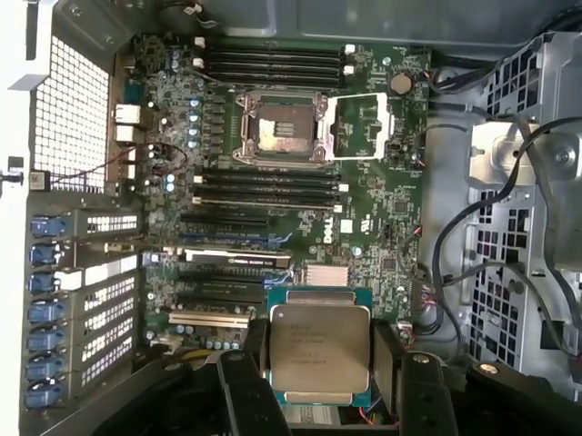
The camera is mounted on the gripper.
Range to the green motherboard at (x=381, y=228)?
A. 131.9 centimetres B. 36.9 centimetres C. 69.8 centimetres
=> B.
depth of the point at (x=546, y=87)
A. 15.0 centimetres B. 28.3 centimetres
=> B.
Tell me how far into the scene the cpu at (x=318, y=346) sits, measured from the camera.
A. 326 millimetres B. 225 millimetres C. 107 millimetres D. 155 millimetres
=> D.
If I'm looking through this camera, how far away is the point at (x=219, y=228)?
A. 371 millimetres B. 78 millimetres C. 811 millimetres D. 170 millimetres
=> A.
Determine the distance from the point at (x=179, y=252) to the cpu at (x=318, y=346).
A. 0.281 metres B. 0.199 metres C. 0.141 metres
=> B.
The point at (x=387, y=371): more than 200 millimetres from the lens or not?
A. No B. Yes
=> A.
